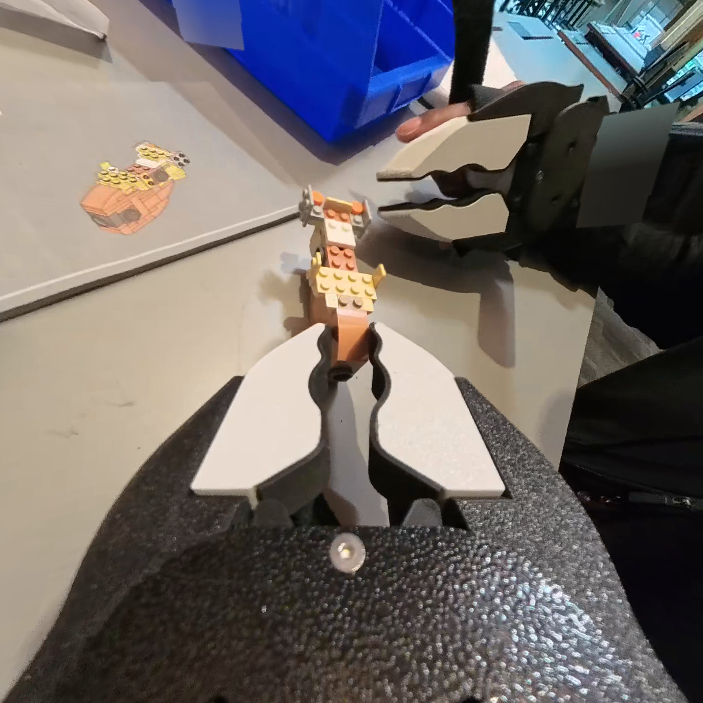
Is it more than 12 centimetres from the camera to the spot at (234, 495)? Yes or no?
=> No.
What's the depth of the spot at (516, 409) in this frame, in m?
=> About 0.225 metres.
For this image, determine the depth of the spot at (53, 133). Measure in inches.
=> About 6.1 inches.
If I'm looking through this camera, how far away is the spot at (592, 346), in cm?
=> About 184.1 centimetres.
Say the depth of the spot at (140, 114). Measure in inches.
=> About 7.3 inches.
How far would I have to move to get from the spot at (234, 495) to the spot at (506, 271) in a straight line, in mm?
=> About 317 millimetres.
